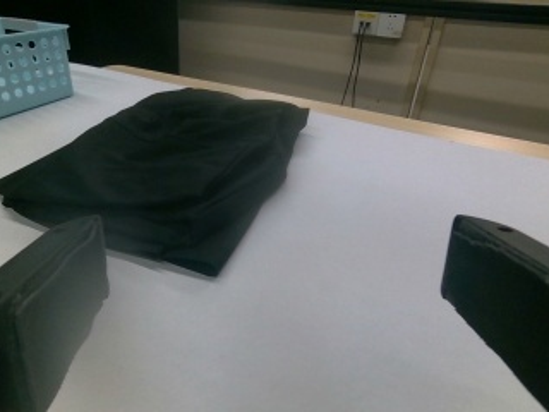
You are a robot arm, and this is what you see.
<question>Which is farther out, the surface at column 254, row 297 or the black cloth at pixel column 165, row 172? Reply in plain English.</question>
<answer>The more distant is the black cloth at pixel column 165, row 172.</answer>
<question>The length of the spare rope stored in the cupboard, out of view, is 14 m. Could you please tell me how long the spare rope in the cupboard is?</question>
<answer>The spare rope in the cupboard is 14 m long.</answer>
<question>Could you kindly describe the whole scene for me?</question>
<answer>A piece of black fabric lies on a white surface, and part of a light blue basket with round holes is visible at the upper left. Two dark gripper fingers reach in from the lower left and right. Behind the table is a beige wall with a power outlet and cables.</answer>
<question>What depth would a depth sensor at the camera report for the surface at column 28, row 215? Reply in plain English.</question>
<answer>Estimated at 23.6 centimeters.</answer>
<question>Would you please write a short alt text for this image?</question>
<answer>A dark cloth on a white tabletop, seen between two gripper fingers.</answer>
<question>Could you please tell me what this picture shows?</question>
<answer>The picture shows a folded black cloth lying on a white table, with a light blue basket at the left edge and two dark gripper fingers in the foreground.</answer>
